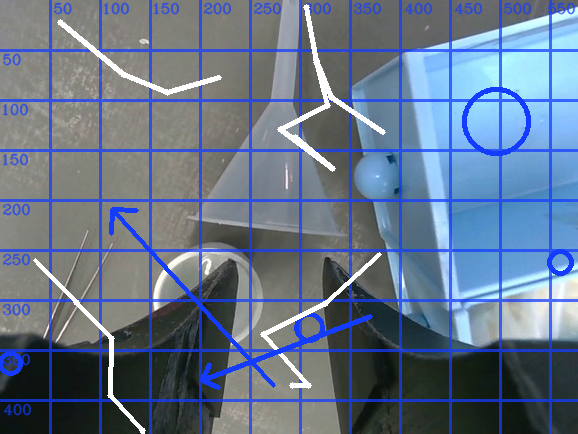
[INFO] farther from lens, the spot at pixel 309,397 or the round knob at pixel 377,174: The spot at pixel 309,397.
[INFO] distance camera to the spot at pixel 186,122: 16 centimetres.
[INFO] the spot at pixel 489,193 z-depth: 17 centimetres.
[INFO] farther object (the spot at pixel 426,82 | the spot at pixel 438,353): The spot at pixel 426,82.
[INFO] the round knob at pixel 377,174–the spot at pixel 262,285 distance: 9 centimetres.
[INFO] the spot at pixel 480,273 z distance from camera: 12 centimetres.
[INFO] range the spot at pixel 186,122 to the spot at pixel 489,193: 15 centimetres.
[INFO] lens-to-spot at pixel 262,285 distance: 19 centimetres.
